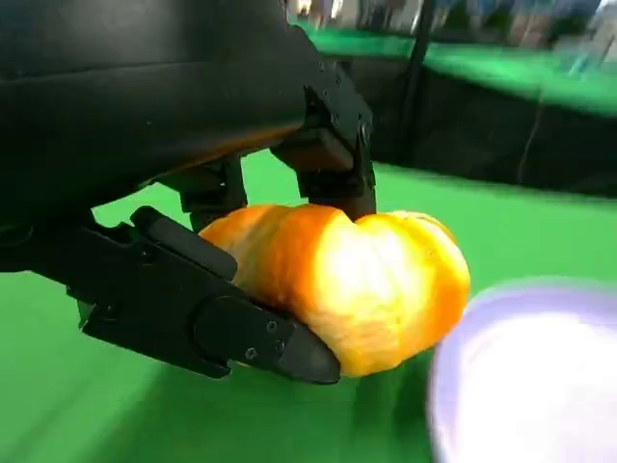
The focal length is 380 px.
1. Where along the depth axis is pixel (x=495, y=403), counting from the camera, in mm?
approx. 165 millimetres
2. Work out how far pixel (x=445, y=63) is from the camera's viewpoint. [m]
approx. 0.719 metres
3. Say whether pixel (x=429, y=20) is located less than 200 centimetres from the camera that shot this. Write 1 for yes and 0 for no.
1
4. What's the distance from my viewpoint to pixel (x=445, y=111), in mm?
approx. 750 millimetres
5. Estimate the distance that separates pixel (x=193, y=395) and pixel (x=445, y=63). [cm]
approx. 74.8 centimetres
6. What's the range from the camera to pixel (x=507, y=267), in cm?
approx. 27.9 centimetres
